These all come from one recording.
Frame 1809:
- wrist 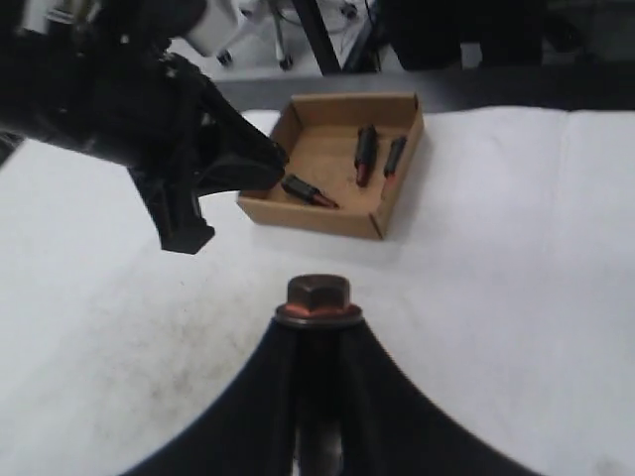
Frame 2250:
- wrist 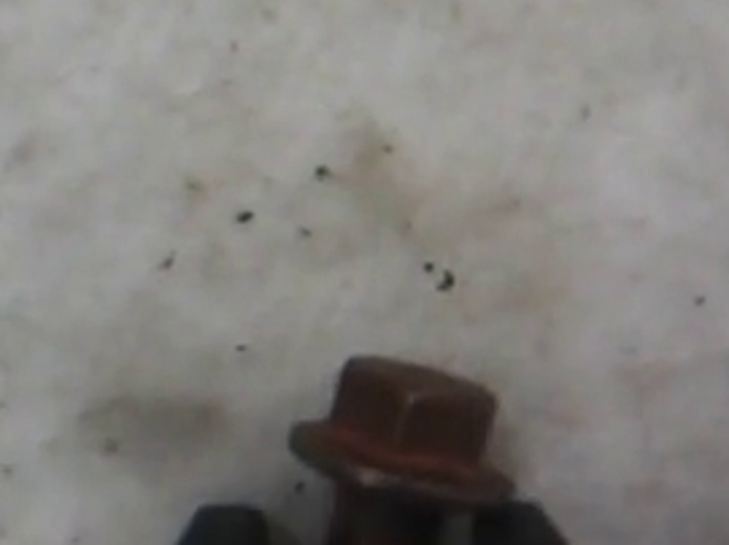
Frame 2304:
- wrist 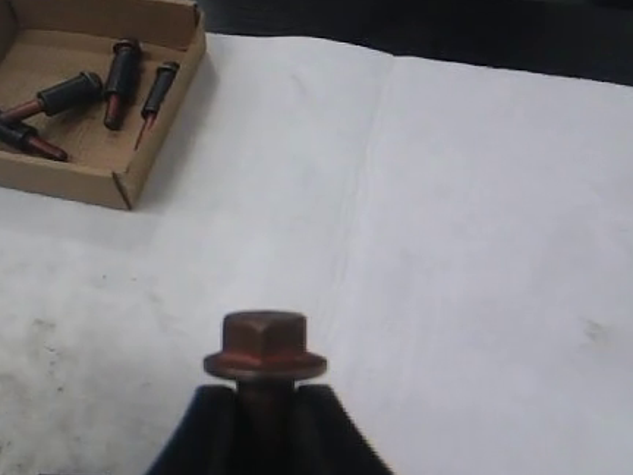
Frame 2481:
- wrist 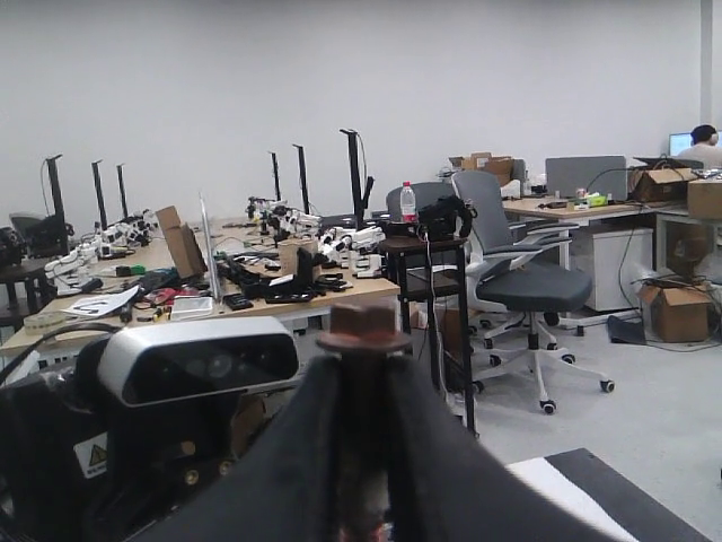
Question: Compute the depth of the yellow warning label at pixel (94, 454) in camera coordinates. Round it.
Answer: 9 in

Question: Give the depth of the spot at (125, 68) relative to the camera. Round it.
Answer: 151 in

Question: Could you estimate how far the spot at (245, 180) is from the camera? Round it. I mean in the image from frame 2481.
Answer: 163 in

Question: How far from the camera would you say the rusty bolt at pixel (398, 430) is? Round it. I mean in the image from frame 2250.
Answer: 4 in

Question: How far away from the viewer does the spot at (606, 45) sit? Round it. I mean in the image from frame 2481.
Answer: 182 in

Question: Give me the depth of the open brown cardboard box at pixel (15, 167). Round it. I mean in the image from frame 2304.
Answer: 17 in

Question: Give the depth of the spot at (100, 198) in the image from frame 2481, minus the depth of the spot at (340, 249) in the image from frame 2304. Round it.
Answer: 131 in

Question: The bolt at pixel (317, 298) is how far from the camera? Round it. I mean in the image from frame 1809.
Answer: 4 in

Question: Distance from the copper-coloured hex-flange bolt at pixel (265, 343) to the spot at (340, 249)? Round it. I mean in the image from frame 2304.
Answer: 13 in

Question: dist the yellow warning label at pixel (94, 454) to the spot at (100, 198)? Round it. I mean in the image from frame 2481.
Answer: 154 in

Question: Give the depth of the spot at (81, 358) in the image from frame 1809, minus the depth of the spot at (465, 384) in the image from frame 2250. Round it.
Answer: 14 in

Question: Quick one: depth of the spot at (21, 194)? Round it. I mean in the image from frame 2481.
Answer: 149 in

